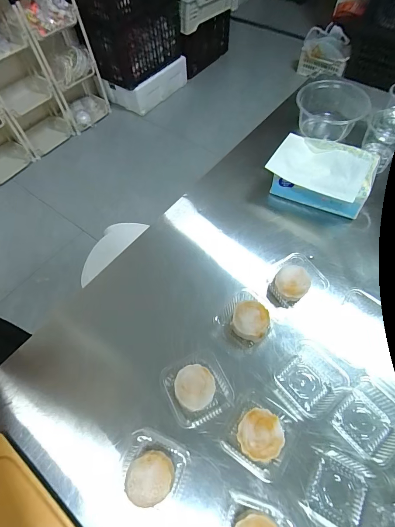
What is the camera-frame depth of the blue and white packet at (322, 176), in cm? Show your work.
Edges: (270, 158), (371, 190)
Actual span across the line of sight ≈ 15.6 cm
Span in pixels = √((371 - 270)² + (190 - 158)²) = 106 px
Focal length ≈ 310 px
Distance from the camera = focal length · actual span / span in pixels = 310 · 15.6 / 106 = 45.6 cm
